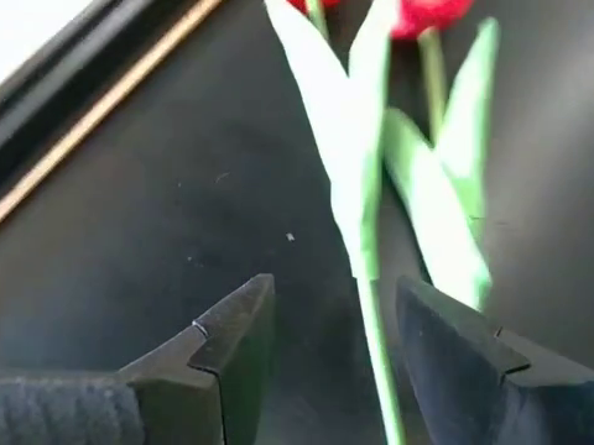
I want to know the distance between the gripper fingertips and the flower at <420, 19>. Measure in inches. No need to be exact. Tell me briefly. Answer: Close to 4 inches.
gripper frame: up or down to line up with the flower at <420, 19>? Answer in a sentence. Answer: Go up.
